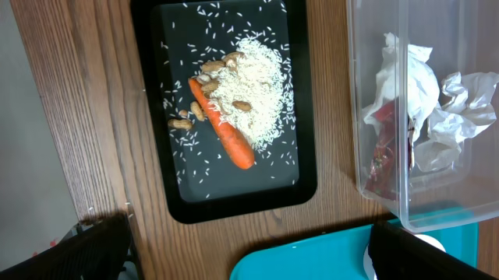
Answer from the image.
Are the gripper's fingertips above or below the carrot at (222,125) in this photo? Below.
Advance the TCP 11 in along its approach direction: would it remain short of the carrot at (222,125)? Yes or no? No.
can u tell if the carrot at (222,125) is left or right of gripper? Left.
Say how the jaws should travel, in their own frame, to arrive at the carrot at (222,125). 1.3 in left; 1.8 in down; 8.2 in forward.
